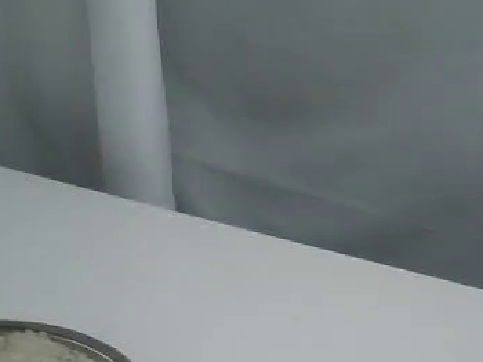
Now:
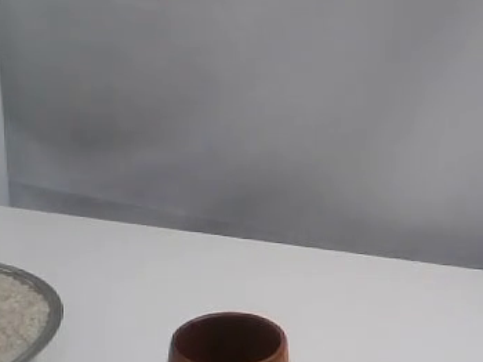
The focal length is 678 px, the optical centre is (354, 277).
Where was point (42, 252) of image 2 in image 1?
[181, 290]
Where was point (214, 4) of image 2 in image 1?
out of view
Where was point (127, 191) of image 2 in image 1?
[306, 176]
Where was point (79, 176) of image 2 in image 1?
[251, 154]
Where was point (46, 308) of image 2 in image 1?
out of view
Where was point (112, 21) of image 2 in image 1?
out of view
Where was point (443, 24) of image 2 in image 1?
out of view
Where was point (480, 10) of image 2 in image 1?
out of view
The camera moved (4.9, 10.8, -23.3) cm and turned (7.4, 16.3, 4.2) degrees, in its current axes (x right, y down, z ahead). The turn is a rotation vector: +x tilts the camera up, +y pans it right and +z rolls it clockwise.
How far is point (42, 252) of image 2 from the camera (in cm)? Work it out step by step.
Match in image 1: (181, 290)
Lens distortion: small
With the camera's turn undone = (181, 290) rotated by (-7.4, -16.3, -4.2) degrees = (-46, 408)
Shift in y = 408 - 252 = 156 px
Pixels from centre = 408 - 277 = 131 px
Depth = (focal length * move down - pixels from centre * move ahead) / shift = (678 * 10.8 - 131 * (-23.3)) / 156 = (7322.4 - (-3052.3)) / 156 = 10374.7 / 156 = 66.5 cm
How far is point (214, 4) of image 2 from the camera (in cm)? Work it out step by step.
Match in image 1: out of view, so can't triangulate
Estimated depth: about 75.6 cm
